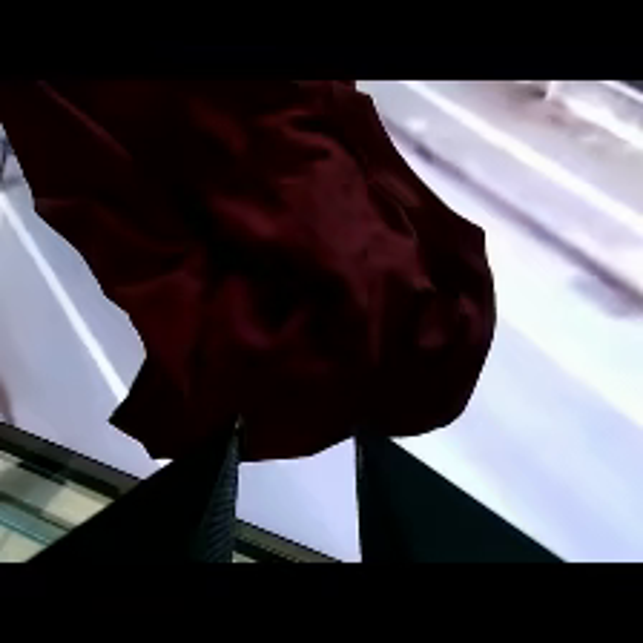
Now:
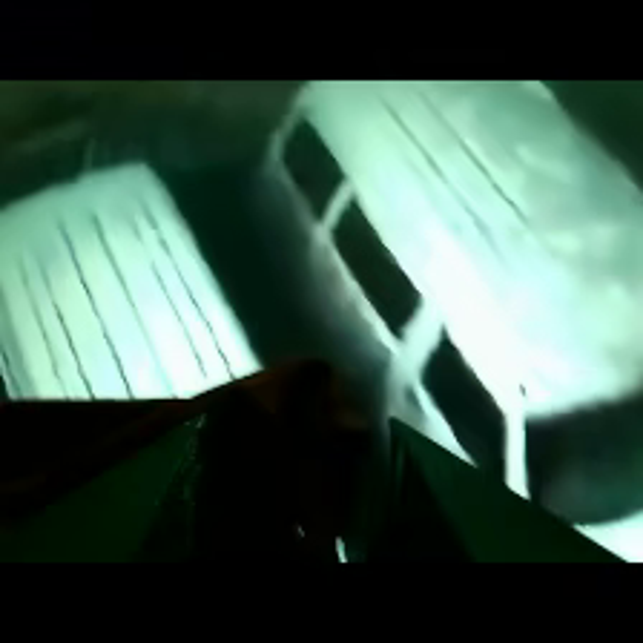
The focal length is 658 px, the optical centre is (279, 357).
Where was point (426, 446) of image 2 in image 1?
on the gripper
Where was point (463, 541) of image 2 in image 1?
on the gripper
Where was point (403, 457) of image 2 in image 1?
on the gripper
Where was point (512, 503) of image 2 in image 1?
on the gripper
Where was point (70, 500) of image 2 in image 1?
on the gripper
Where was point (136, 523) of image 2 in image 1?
on the gripper
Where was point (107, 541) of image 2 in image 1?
on the gripper
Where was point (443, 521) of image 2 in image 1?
on the gripper
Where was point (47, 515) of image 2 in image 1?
on the gripper
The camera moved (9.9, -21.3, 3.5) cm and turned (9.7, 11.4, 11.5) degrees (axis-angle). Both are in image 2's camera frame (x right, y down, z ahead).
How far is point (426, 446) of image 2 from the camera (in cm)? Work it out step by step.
Same point in image 1: it moves with the camera, so can't triangulate
Depth by eye ≈ 14.7 cm
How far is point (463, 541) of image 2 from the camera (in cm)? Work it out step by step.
Same point in image 1: it moves with the camera, so can't triangulate
Depth by eye ≈ 11.4 cm
